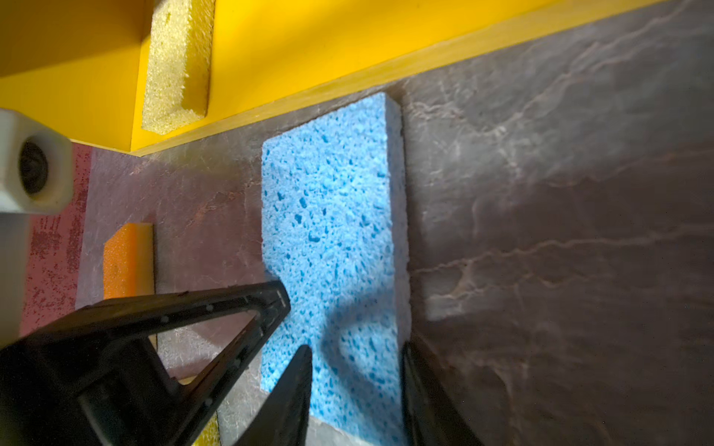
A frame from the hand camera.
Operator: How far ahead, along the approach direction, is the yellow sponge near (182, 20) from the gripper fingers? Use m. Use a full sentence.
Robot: The yellow sponge near (182, 20) lies ahead of the gripper tips, along the gripper axis, by 0.149 meters.
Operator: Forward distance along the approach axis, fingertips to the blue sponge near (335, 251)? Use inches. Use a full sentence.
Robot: The approach depth from the fingertips to the blue sponge near (335, 251) is about 1.0 inches.
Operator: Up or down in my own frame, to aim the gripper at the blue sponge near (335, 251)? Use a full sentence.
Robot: In the gripper's frame, pointing straight at the blue sponge near (335, 251) requires the gripper to move up.
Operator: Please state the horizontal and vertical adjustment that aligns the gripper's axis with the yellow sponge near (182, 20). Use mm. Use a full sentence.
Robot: In the gripper's frame, pointing the fingers straight at the yellow sponge near (182, 20) calls for a shift of 120 millimeters left and 125 millimeters up.
